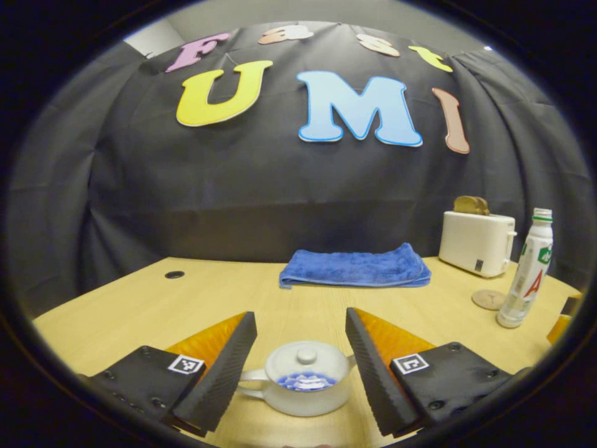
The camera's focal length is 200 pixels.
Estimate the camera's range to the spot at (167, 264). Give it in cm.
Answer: ~55.1 cm
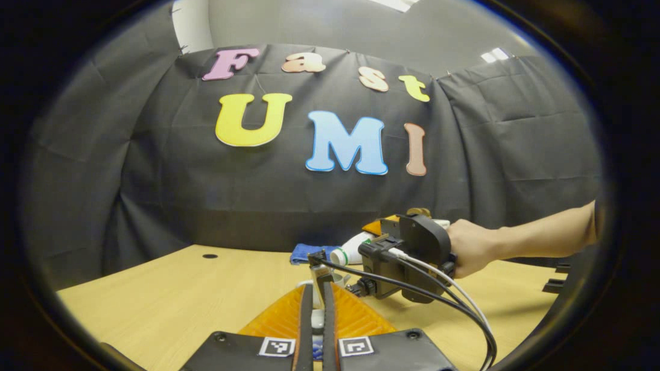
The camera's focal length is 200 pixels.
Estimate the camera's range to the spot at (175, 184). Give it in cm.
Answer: ~66.2 cm
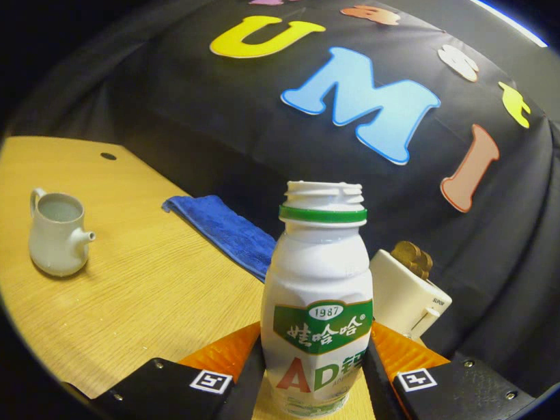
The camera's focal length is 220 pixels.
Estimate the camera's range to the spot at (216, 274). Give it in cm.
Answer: ~32.2 cm
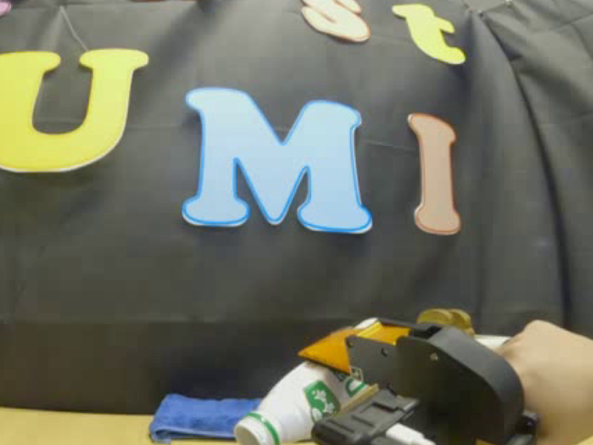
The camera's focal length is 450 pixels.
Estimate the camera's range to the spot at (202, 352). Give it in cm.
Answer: ~75.3 cm
